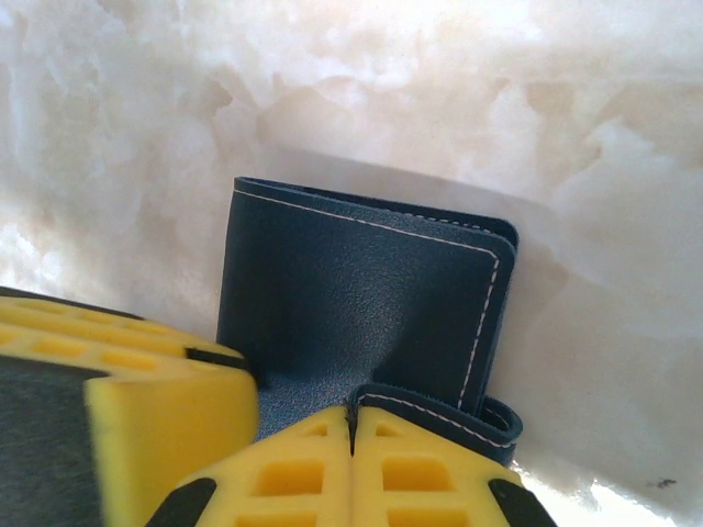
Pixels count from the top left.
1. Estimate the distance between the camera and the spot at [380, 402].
Around 9.5 centimetres.
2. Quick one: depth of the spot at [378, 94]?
11.0 centimetres.
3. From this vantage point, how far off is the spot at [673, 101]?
Roughly 8.1 centimetres.
